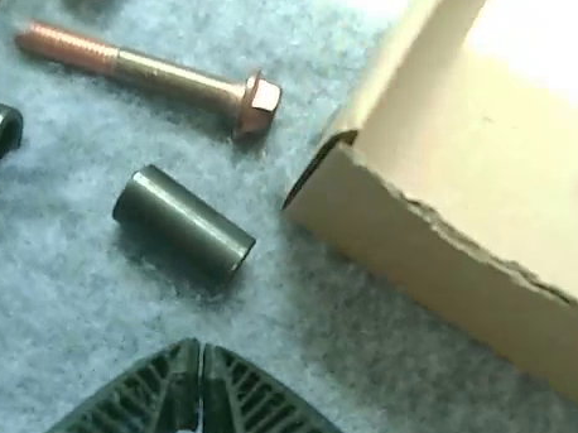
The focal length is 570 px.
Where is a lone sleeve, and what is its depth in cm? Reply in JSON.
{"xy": [184, 224], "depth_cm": 13.9}
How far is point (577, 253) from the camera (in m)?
0.171
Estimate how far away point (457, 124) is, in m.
0.175
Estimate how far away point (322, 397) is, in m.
0.150
